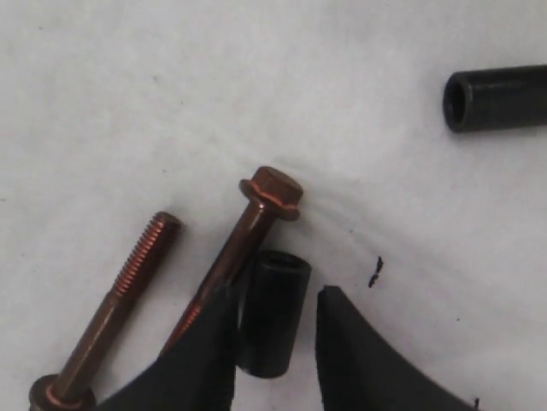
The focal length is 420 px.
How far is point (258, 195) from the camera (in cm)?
11.9
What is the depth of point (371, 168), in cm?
13.2
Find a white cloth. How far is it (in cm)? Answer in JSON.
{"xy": [171, 95], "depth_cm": 12.6}
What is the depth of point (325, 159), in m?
0.13
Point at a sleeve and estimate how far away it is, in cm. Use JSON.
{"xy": [272, 317], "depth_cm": 12.1}
